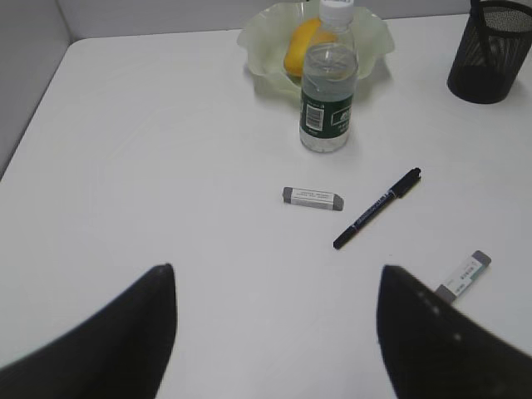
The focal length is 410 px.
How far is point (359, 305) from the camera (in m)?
0.366
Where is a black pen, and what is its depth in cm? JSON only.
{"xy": [401, 187], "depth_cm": 44.2}
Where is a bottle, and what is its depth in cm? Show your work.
Location: (331, 64)
Endpoints: (303, 72), (356, 78)
Size in the image = sqrt((356 - 303)**2 + (78 - 72)**2) = 53 px
Physical size ~ 5.5 cm
Distance = focal length * physical size / size in the image = 410 * 5.5 / 53 = 42.5 cm
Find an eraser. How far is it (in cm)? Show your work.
Location: (322, 199)
Endpoints: (282, 194), (342, 203)
Size in the image = sqrt((342 - 282)**2 + (203 - 194)**2) = 61 px
Physical size ~ 6.4 cm
Distance = focal length * physical size / size in the image = 410 * 6.4 / 61 = 43.0 cm
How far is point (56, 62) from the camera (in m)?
0.631
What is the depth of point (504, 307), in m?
0.359
